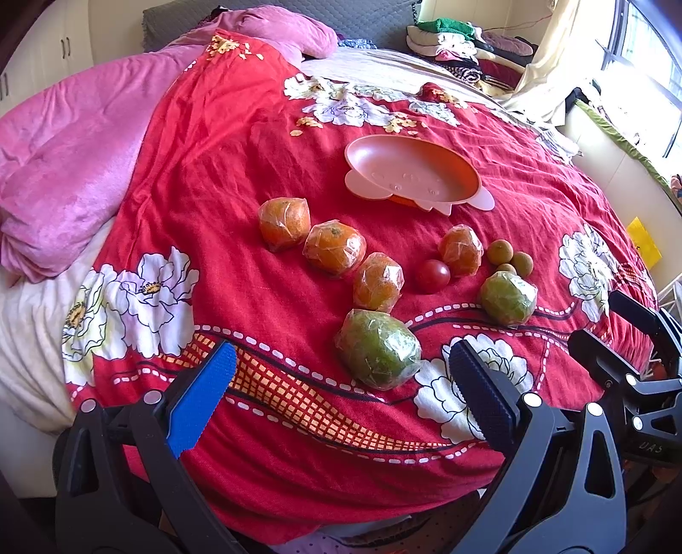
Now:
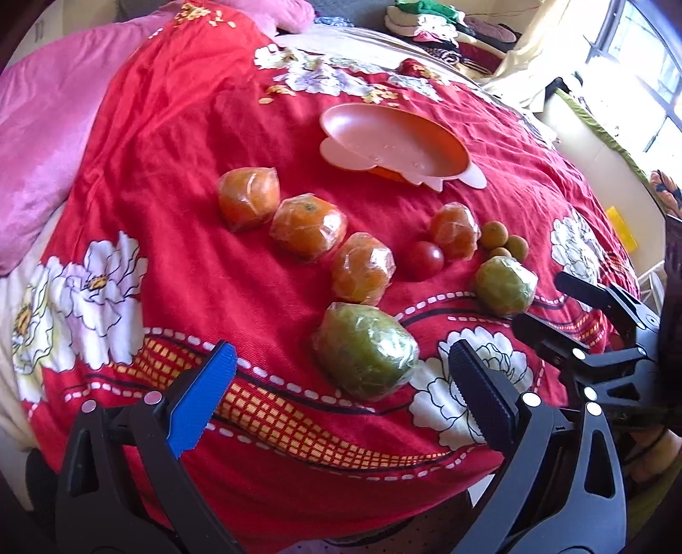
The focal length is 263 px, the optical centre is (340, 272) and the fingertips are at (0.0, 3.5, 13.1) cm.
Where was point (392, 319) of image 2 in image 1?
[401, 324]
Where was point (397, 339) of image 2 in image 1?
[402, 338]
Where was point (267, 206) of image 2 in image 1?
[300, 230]
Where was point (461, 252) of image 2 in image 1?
[467, 268]
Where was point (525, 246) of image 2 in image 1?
[530, 262]
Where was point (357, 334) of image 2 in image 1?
[368, 333]
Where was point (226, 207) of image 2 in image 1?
[266, 231]
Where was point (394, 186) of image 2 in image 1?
[410, 211]
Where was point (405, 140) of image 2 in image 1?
[421, 168]
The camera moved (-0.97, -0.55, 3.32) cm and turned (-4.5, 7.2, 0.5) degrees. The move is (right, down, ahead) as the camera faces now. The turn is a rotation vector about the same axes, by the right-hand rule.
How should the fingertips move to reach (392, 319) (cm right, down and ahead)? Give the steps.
Match in image 1: (401, 324)
Lens distortion: small
Corrected for the turn = (401, 324) rotated by (4.5, -7.2, -0.5) degrees = (367, 302)
Disparity in x = 367 - 392 = -25 px
Pixels from centre = 367 - 340 = 27 px
Depth = (focal length * move right - pixels from centre * move ahead) / disparity = (263 * (-0.97) - 27 * 3.32) / (-25) = (-255.11 - 89.64) / (-25) = -344.75 / (-25) = 13.8 cm
Right of the camera = (x - centre x) * depth / focal length = (392 - 340) * 13.8 / 263 = 2.7 cm
Down from the camera = (y - centre y) * depth / focal length = (319 - 272) * 13.8 / 263 = 2.5 cm
From the fingertips = (right, down, depth) - fingertips = (2.7, 2.5, 13.8) - (0.0, 3.5, 13.1) = (2.7, -1.0, 0.7) cm
Is that point where the fingertips would close? maybe
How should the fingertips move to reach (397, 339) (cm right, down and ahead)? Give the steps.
Match in image 1: (402, 338)
Lens distortion: small
Corrected for the turn = (402, 338) rotated by (4.5, -7.2, -0.5) degrees = (368, 315)
Disparity in x = 368 - 397 = -29 px
Pixels from centre = 368 - 340 = 28 px
Depth = (focal length * move right - pixels from centre * move ahead) / disparity = (263 * (-0.97) - 28 * 3.32) / (-29) = (-255.11 - 92.96) / (-29) = -348.07 / (-29) = 12.0 cm
Right of the camera ≈ 2.7 cm
Down from the camera ≈ 3.2 cm
From the fingertips = (right, down, depth) - fingertips = (2.7, 3.2, 12.0) - (0.0, 3.5, 13.1) = (2.7, -0.3, -1.1) cm
Is that point where the fingertips would close? maybe
